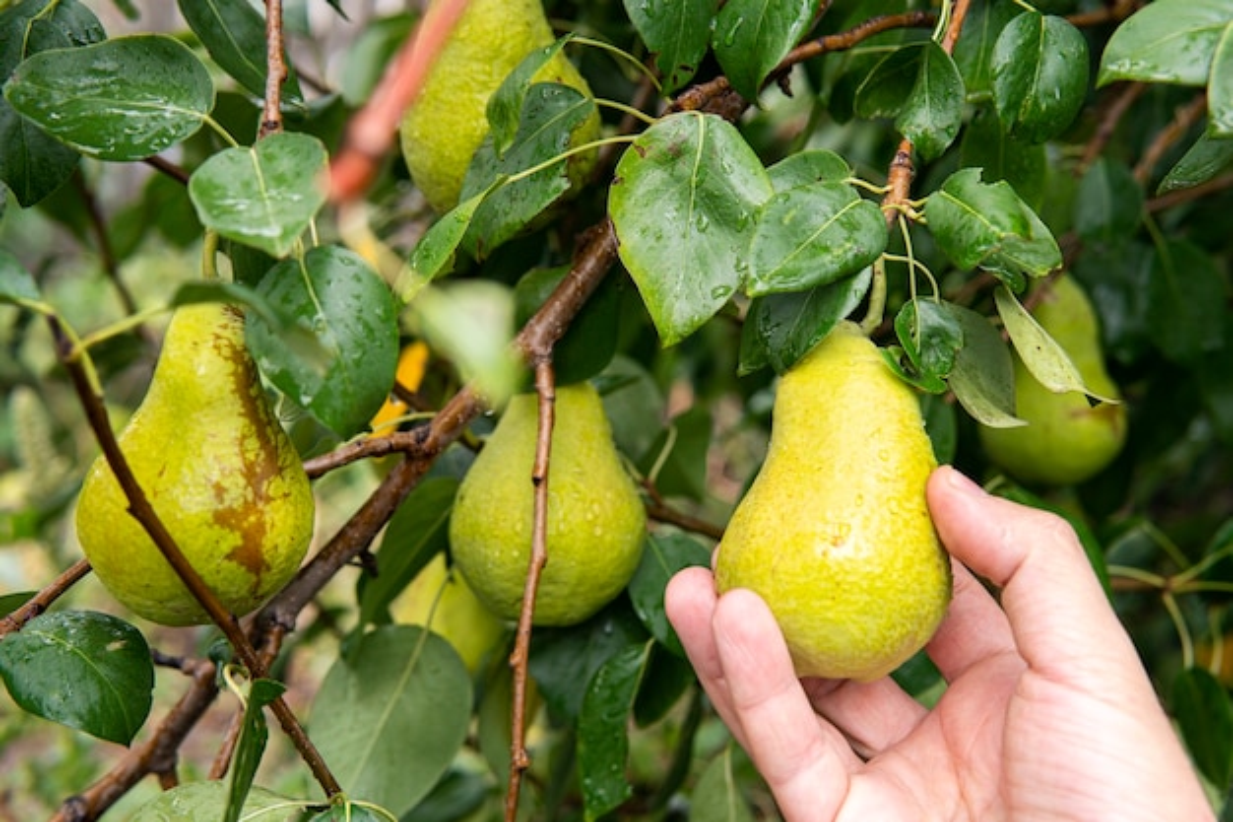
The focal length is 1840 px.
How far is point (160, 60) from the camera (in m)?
0.505
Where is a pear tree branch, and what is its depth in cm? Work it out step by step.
Pixel: (174, 550)
Opposite edges: (48, 318), (331, 795)
Apparent span = sqrt((331 - 48)**2 + (795 - 318)**2) = 555 px
Actual span ~ 13.6 cm
Distance from the camera = focal length * actual span / apparent span = 1840 * 13.6 / 555 = 45.1 cm
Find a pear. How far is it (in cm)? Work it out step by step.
Pixel: (842, 515)
Opposite edges: (842, 322), (845, 677)
Apparent span = sqrt((845 - 842)**2 + (677 - 322)**2) = 355 px
Actual span ~ 9.5 cm
Distance from the camera = focal length * actual span / apparent span = 1840 * 9.5 / 355 = 49.2 cm
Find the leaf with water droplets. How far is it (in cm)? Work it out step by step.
Pixel: (686, 217)
Opposite edges: (676, 342), (696, 113)
Apparent span = sqrt((696 - 676)**2 + (342 - 113)**2) = 230 px
Actual span ~ 6.1 cm
Distance from the camera = focal length * actual span / apparent span = 1840 * 6.1 / 230 = 48.8 cm
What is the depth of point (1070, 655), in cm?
50.9
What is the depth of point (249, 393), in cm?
50.9
